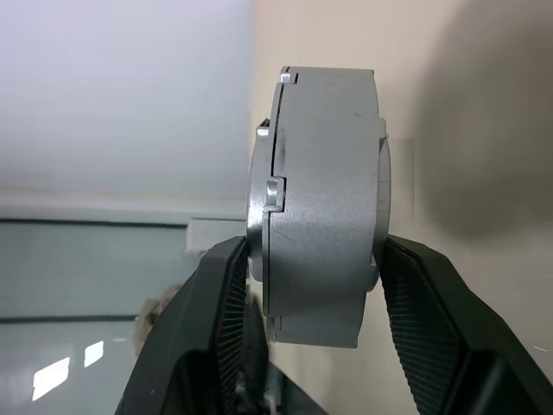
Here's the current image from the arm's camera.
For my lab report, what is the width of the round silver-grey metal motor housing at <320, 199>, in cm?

3.7

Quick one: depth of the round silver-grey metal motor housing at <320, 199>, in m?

0.087

